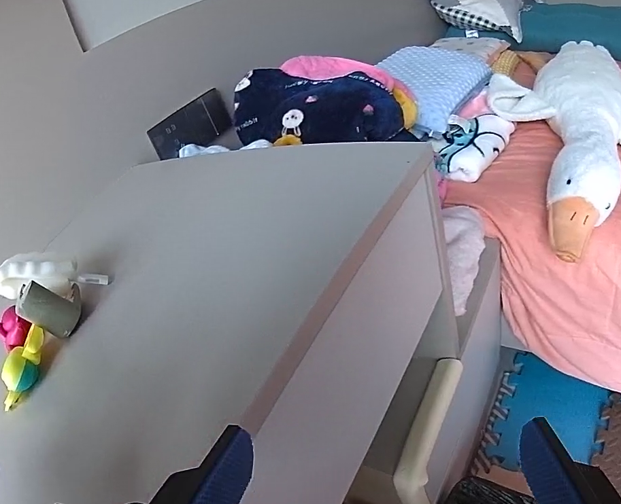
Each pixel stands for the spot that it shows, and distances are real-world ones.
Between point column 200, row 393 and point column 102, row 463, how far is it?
7.9 cm
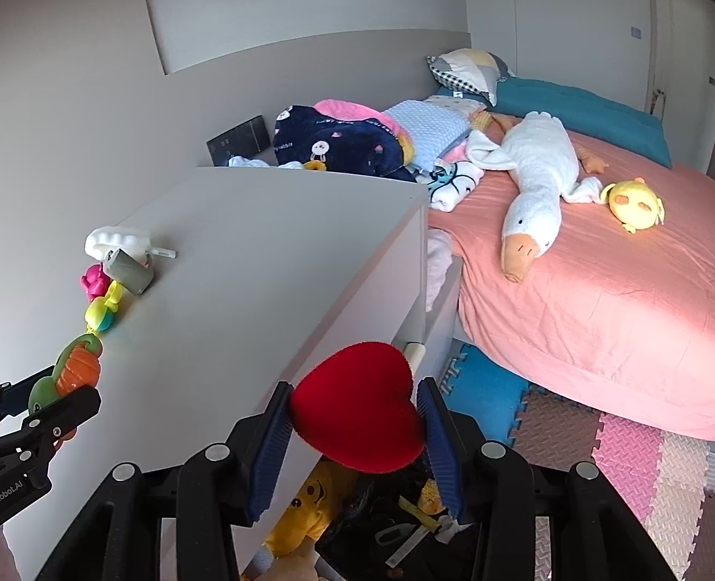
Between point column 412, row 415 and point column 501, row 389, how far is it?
99.2 cm
